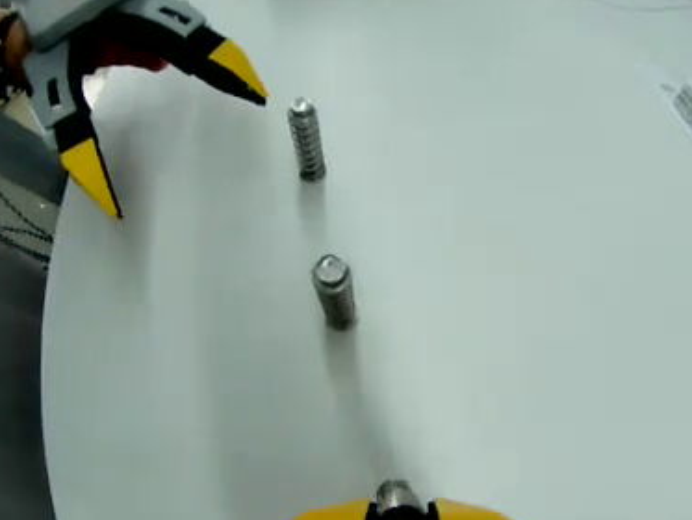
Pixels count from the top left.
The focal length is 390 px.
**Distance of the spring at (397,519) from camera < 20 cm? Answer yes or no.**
Yes.

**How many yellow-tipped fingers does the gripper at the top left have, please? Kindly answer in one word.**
Two

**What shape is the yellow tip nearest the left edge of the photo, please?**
Pointed, roughly triangular

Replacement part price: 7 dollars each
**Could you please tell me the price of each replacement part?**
Each replacement part costs 7 dollars.

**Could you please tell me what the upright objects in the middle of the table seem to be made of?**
They seem to be made of shiny metal.

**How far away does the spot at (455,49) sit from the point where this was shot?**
30.3 cm.

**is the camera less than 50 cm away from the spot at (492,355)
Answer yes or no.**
Yes.

